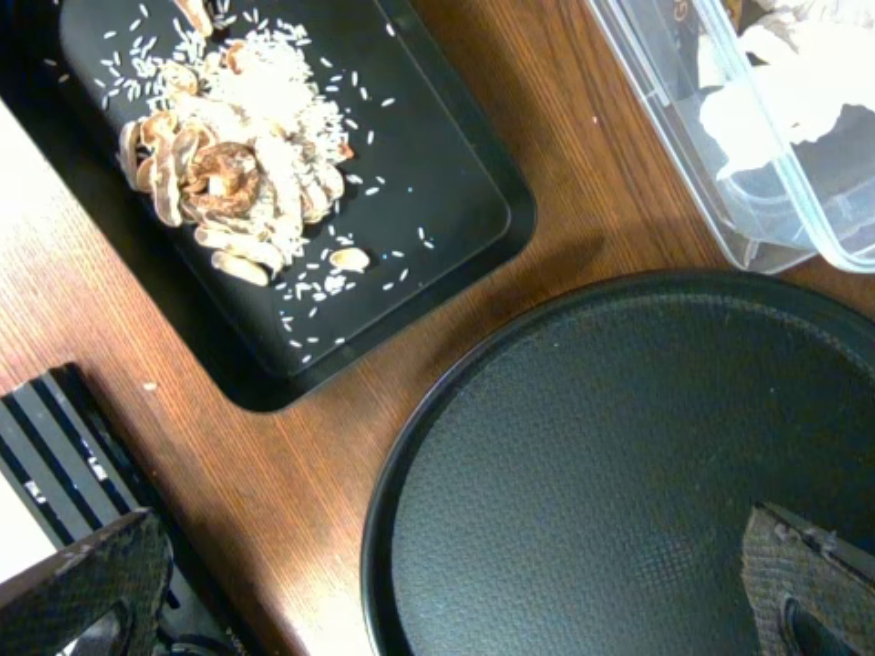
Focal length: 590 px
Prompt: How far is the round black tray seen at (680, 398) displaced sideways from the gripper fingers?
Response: Right 0.128 m.

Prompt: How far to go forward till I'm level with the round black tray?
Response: Approximately 0.220 m.

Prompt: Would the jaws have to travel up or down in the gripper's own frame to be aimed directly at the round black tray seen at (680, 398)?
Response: Down.

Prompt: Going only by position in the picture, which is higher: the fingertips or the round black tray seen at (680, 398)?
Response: The round black tray seen at (680, 398).

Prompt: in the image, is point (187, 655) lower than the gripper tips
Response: Yes.

